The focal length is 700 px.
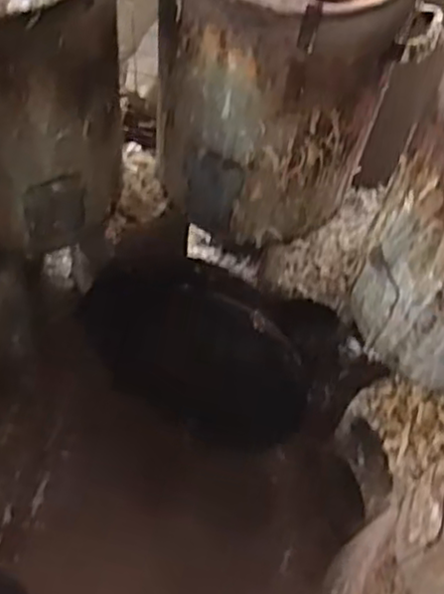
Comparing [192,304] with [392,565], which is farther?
[192,304]

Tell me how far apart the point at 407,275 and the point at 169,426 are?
1.948ft

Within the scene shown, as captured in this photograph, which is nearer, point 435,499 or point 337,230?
point 435,499

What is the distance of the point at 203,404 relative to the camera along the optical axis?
137.2 cm

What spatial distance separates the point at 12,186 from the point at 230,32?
0.40 m

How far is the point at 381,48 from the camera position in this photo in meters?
0.98

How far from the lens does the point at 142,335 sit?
1.34 m

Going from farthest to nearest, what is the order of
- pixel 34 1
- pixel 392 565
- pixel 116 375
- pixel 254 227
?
pixel 116 375, pixel 254 227, pixel 392 565, pixel 34 1

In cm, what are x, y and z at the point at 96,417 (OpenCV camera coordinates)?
(-25.0, 23.9, 136.5)

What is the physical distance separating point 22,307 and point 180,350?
0.33 metres

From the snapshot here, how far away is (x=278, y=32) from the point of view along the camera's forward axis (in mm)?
889

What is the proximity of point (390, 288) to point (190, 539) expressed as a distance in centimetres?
62.7

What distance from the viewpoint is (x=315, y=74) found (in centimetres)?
95.6

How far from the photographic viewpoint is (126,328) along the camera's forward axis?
133.2cm

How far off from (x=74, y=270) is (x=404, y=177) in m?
0.81

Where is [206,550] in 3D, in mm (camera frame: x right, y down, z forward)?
(-31, 481, 1312)

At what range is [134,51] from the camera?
5.227ft

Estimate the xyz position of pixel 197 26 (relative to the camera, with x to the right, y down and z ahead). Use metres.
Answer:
(-0.035, -0.363, 0.947)

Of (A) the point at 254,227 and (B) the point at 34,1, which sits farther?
(A) the point at 254,227

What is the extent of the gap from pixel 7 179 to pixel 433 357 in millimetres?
701

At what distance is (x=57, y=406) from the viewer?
4.578 ft

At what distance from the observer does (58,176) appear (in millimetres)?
1064

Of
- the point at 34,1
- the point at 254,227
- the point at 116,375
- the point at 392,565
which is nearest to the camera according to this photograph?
the point at 34,1
